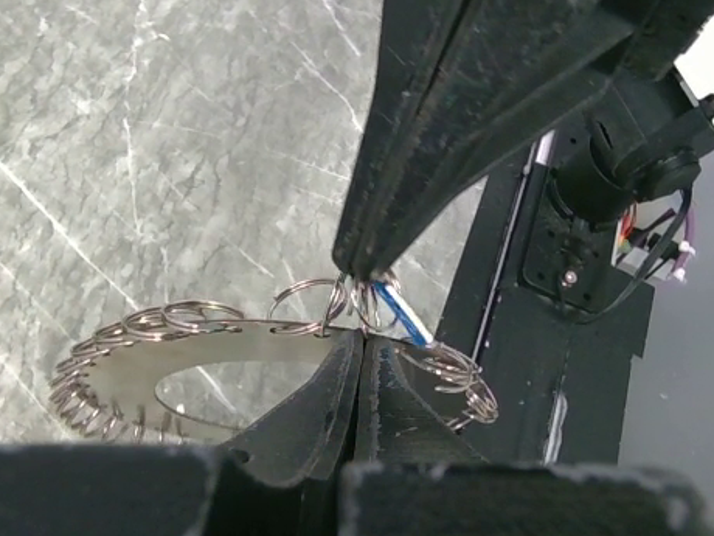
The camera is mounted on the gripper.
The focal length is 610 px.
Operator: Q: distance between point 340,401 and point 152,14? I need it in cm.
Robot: About 47.5 centimeters
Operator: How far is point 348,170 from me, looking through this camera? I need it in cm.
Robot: About 46.8 centimeters
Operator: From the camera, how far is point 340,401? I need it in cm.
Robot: About 9.9 centimeters
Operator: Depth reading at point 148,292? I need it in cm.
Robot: About 39.8 centimeters
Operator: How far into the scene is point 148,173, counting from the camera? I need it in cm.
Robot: About 43.2 centimeters
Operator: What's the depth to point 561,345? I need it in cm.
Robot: About 44.1 centimeters
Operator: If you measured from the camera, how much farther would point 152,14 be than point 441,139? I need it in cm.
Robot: About 37.8 centimeters
